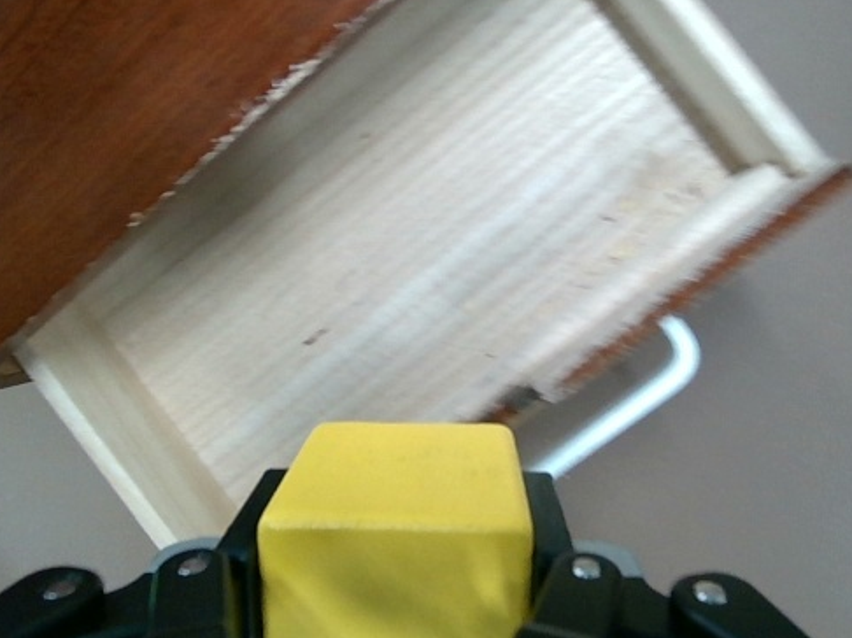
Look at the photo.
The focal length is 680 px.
estimated width of the drawer:
6.1 inches.
the drawer longest visible dimension:
12.7 inches.
the drawer camera range:
12.6 inches.
distance between the yellow block at column 395, row 535 and the drawer at column 540, row 149:
9.3 inches.
